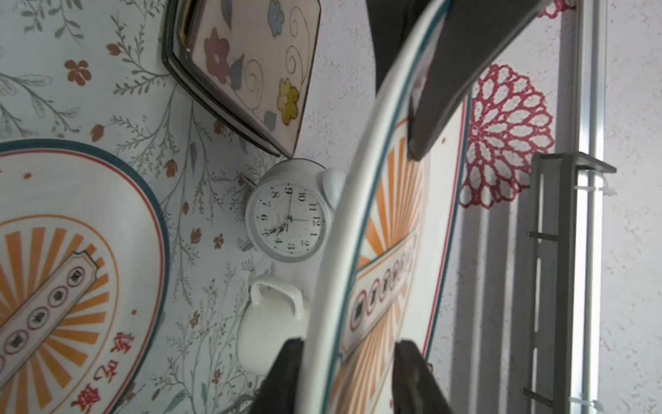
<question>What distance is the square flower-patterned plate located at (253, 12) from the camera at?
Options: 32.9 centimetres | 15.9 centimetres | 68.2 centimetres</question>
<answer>32.9 centimetres</answer>
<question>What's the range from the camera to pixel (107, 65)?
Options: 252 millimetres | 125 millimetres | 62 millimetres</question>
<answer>252 millimetres</answer>
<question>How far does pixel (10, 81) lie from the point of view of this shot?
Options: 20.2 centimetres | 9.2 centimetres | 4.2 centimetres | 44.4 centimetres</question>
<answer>20.2 centimetres</answer>
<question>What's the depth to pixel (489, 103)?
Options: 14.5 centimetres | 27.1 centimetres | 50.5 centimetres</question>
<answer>50.5 centimetres</answer>
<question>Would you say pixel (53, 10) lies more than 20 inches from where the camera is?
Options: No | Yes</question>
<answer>No</answer>
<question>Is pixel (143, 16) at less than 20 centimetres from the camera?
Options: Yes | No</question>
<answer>No</answer>
